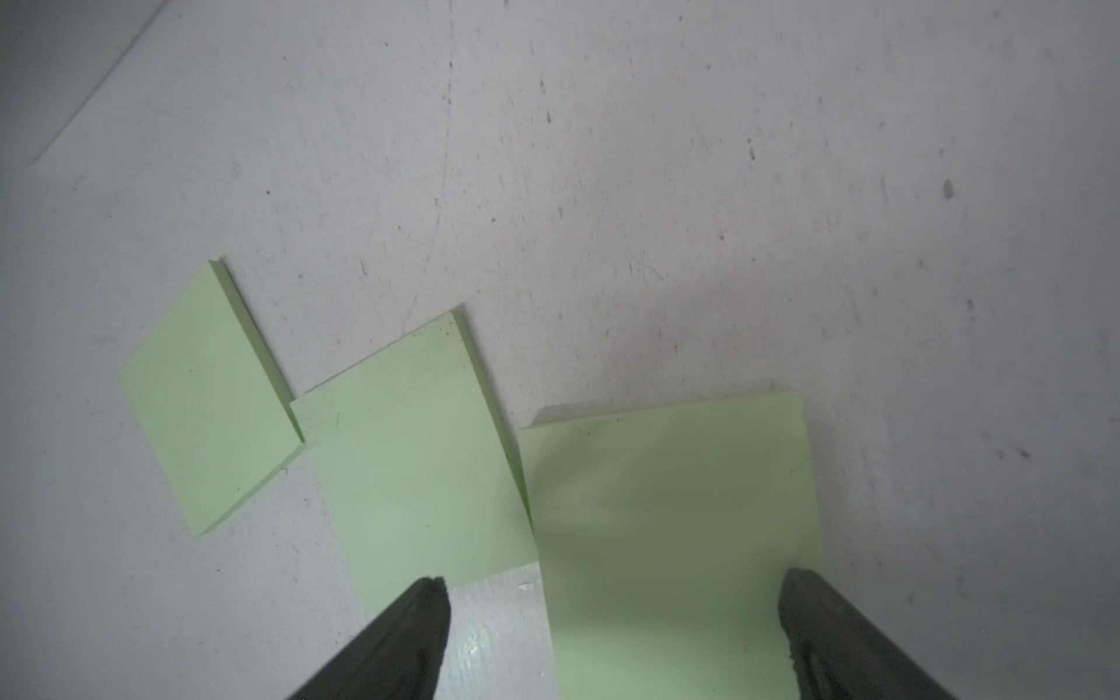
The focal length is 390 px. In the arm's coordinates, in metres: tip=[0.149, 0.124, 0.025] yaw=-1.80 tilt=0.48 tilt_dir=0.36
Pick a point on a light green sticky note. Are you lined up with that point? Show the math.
Light green sticky note: pixel (674, 501)
Going straight down, the gripper lands at: (607, 562)
Offset right in the image ≈ 0.017 m
Offset up in the image ≈ 0.017 m
Image right, in the arm's axes = (cos(yaw), sin(yaw)) = (cos(-1.80), sin(-1.80)) = (-0.227, -0.974)
Image up, in the arm's axes = (-sin(yaw), cos(yaw)) = (0.974, -0.227)
Move = offset right × image right + offset up × image up = 0.017 × (-0.227, -0.974) + 0.017 × (0.974, -0.227) = (0.013, -0.020) m
Goal = tip + move = (0.149, 0.124) + (0.013, -0.020) = (0.162, 0.104) m
Length of the move = √(0.013² + (-0.020)²) = 0.024 m
Lined up (within 0.02 m)? 0.024 ≥ 0.02, so no
